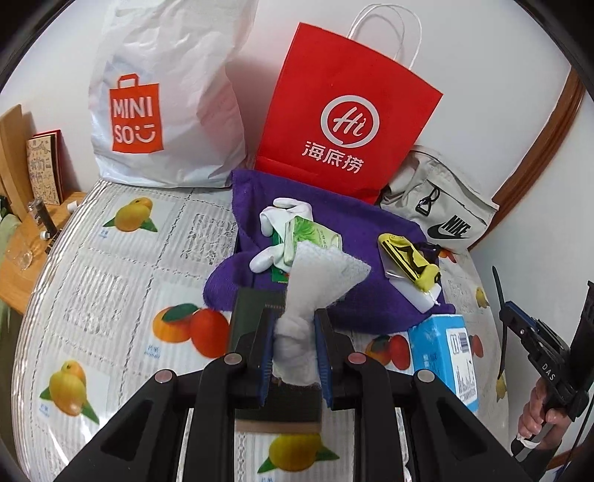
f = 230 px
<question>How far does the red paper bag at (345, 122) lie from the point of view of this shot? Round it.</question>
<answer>28 cm.</answer>
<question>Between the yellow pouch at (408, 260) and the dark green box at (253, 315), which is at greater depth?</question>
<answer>The yellow pouch.</answer>
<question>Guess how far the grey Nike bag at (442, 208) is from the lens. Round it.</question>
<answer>38 cm.</answer>
